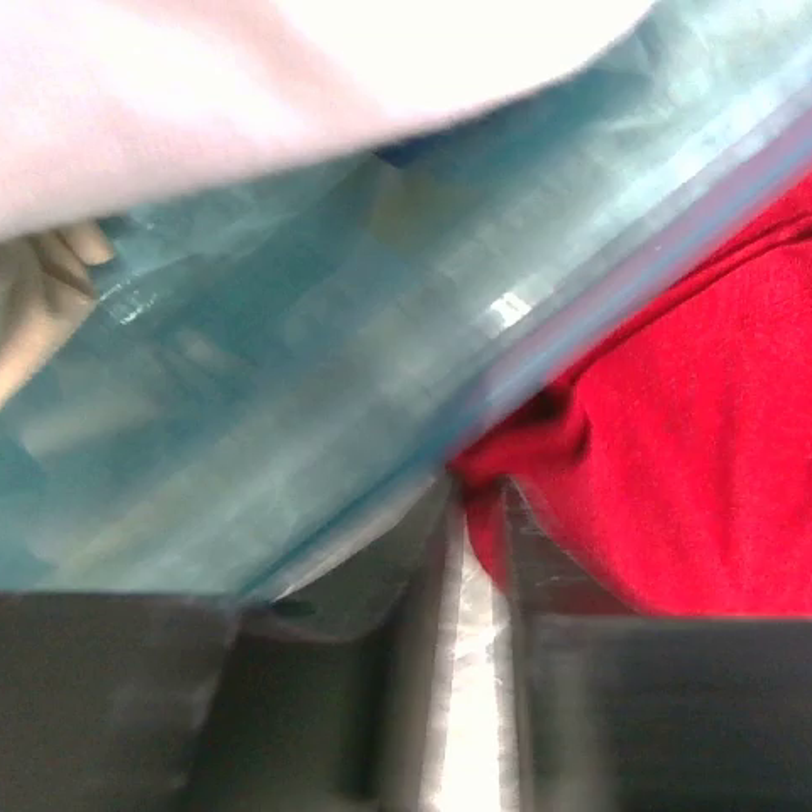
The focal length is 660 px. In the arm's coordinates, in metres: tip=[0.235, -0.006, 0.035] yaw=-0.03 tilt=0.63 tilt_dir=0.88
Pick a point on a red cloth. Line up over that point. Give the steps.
Red cloth: at (807, 435)
Spot straight below the gripper: (439, 441)
Offset right in the picture ≈ 0.127 m
Offset up in the picture ≈ -0.018 m
Picture right, in the arm's axes = (cos(yaw), sin(yaw)) = (cos(-0.03), sin(-0.03)) = (1.000, -0.030)
Picture up, in the arm's axes = (-sin(yaw), cos(yaw)) = (0.030, 1.000)
Move = offset right × picture right + offset up × picture up = 0.127 × (1.000, -0.030) + (-0.018) × (0.030, 1.000) = (0.126, -0.022) m
Goal = tip + move = (0.235, -0.006) + (0.126, -0.022) = (0.361, -0.028) m
Length of the move = √(0.126² + (-0.022)²) = 0.128 m
Lined up to begin with (within 0.02 m)? 0.128 ≥ 0.02, so no
